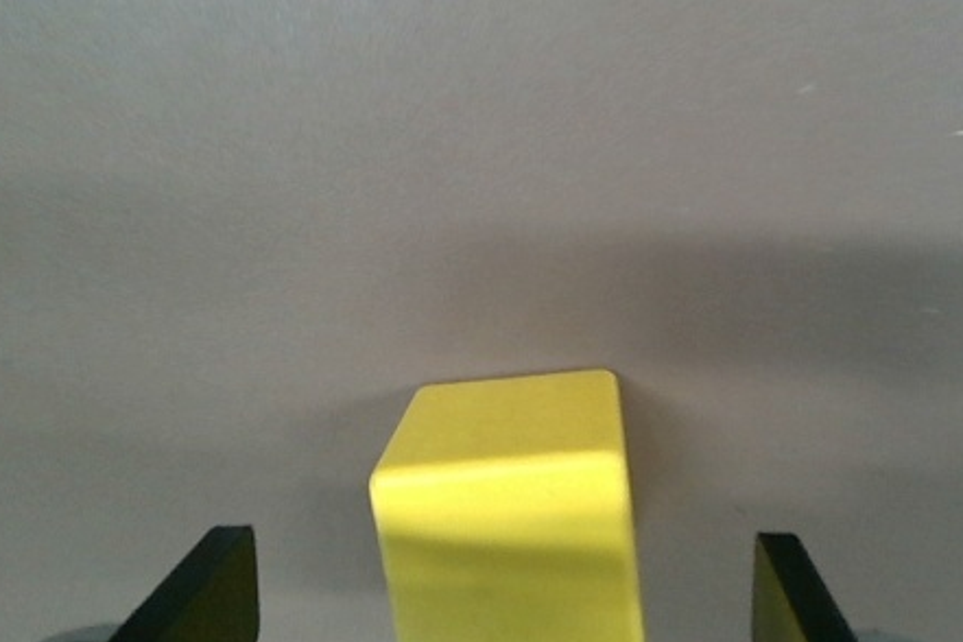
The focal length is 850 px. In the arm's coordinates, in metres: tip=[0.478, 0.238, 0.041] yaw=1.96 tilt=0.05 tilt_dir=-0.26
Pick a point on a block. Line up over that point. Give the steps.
Block: pixel (514, 533)
Spot straight below the gripper: (513, 553)
Offset right in the image ≈ 0.002 m
Offset up in the image ≈ 0.009 m
Image right, in the arm's axes = (cos(yaw), sin(yaw)) = (cos(1.96), sin(1.96)) = (-0.379, 0.925)
Image up, in the arm's axes = (-sin(yaw), cos(yaw)) = (-0.925, -0.379)
Move = offset right * image right + offset up * image up = 0.002 * (-0.379, 0.925) + 0.009 * (-0.925, -0.379) = (-0.009, -0.002) m
Target = tip + move = (0.478, 0.238) + (-0.009, -0.002) = (0.469, 0.236) m
Distance to move = sqrt((-0.009)^2 + (-0.002)^2) = 0.009 m
Already lined up (within 0.02 m)? 0.009 < 0.02, so yes
